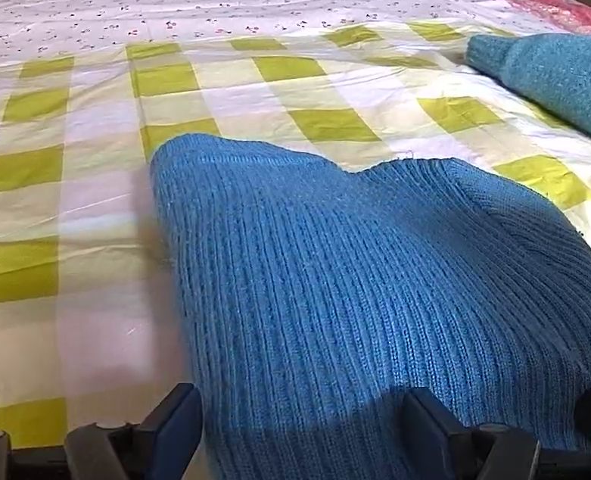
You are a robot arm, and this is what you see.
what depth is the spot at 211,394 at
about 15.6 cm
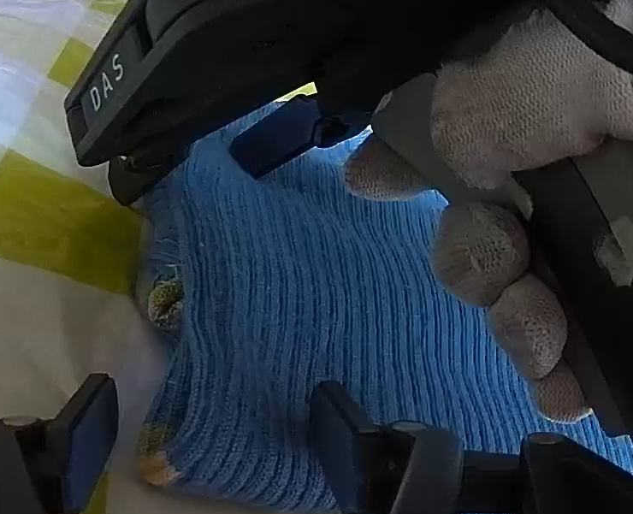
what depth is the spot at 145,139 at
about 15.6 cm
